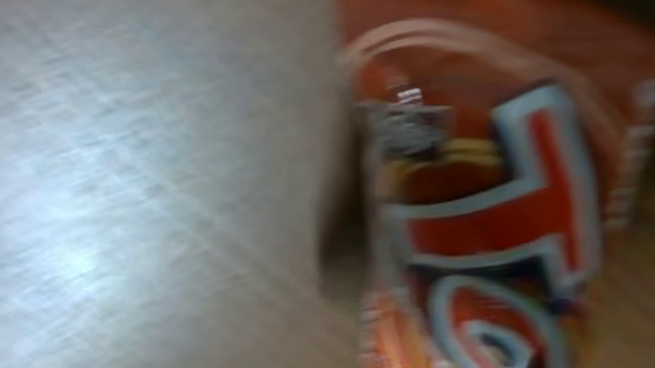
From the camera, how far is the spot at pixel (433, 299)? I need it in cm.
9.6 cm

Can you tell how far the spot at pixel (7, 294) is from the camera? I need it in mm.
125 mm

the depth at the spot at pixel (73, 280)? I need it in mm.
124 mm

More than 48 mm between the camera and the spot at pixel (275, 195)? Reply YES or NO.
YES

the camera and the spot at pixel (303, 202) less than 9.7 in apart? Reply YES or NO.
YES

